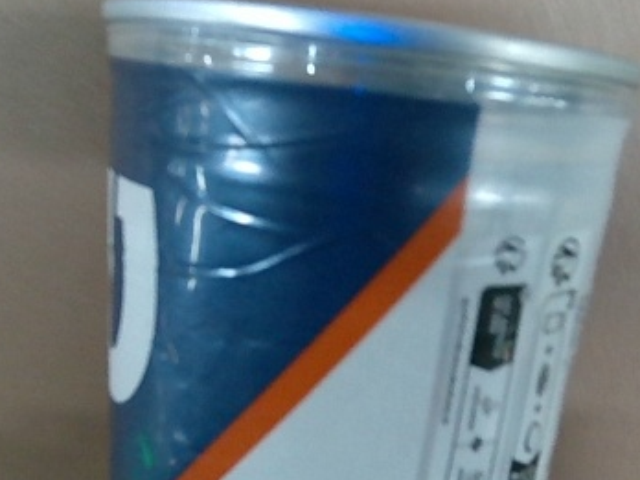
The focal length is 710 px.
Prompt: Answer this for the image: the spot at pixel x=626, y=387 closer to the camera than the spot at pixel x=227, y=265? (Y/N)
Response: N.

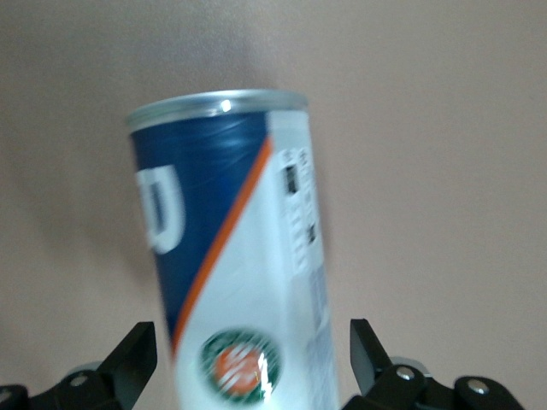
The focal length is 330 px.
Prompt: Answer this for the image: the spot at pixel x=49, y=309 closer to the camera than the spot at pixel x=427, y=372? (Y/N)
Response: Y.

